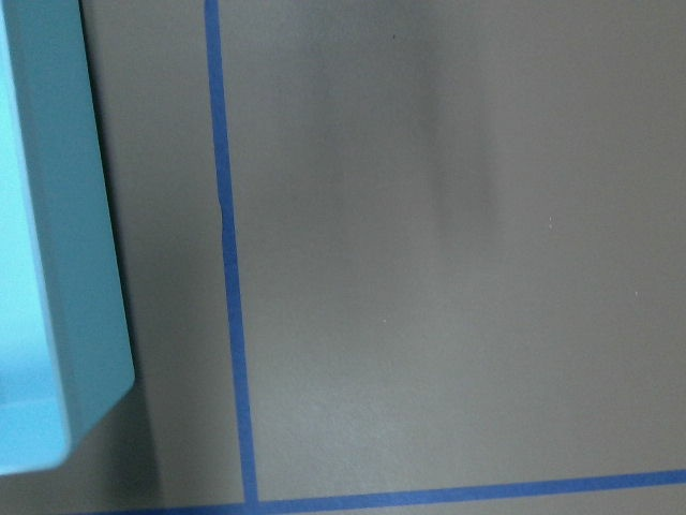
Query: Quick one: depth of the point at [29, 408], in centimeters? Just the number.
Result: 35
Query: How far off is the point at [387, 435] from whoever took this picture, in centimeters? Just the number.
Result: 35
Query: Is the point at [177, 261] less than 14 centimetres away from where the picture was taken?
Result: No.
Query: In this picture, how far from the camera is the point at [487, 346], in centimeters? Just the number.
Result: 35
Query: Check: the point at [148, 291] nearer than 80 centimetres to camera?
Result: Yes.
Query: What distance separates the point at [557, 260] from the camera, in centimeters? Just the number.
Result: 35
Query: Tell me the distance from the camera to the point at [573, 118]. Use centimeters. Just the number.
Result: 34
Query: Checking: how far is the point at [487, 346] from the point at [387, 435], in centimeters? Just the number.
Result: 9
